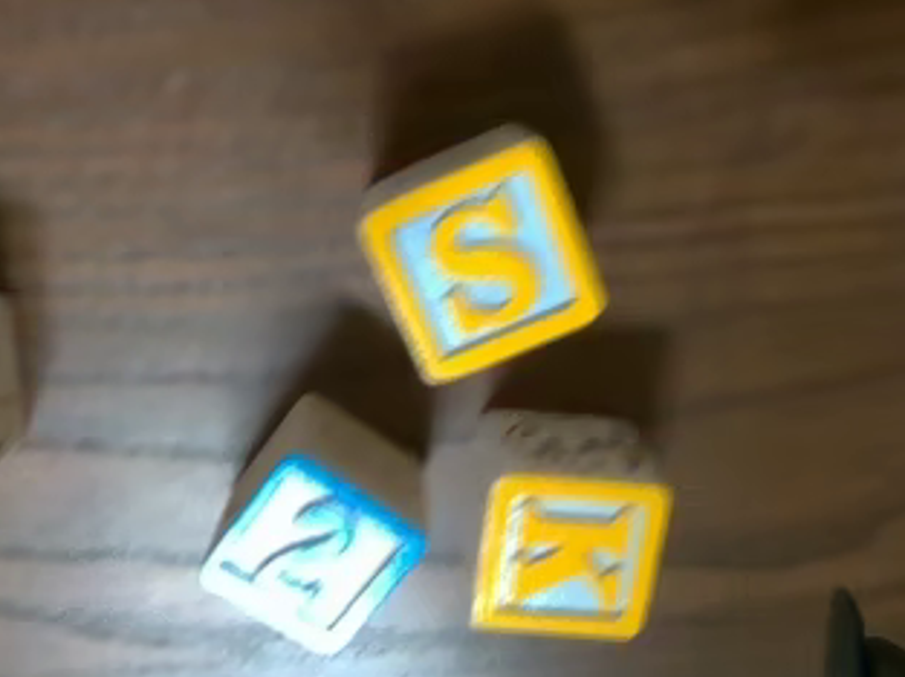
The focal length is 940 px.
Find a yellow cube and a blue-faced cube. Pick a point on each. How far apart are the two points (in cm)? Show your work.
Yellow cube: at (576, 499), depth ≈ 15.9 cm
Blue-faced cube: at (322, 545), depth ≈ 16.1 cm
Gap across the image ≈ 4.4 cm
Depth gap = 16.1 − 15.9 = 0.2 cm
Total distance = √(gap across the image² + depth gap²) = √(4.4² + 0.2²) = 4.4 cm
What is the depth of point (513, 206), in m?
0.141
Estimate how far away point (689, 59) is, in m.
0.162
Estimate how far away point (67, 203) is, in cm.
17.1
